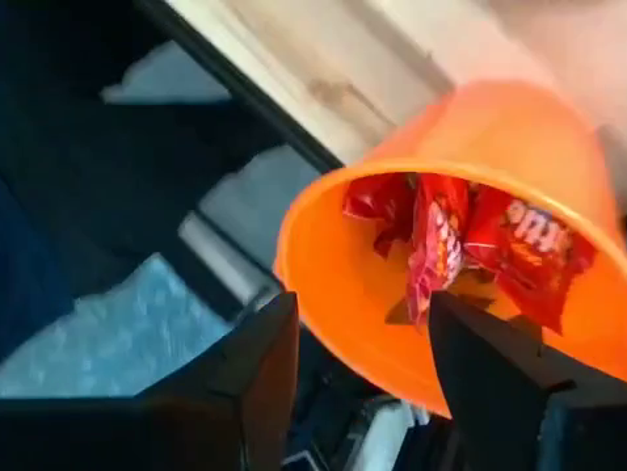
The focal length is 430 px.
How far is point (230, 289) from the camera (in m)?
2.313
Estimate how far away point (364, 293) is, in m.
0.225
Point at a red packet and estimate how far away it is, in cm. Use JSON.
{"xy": [442, 202], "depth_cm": 17.6}
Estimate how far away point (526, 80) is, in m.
0.209
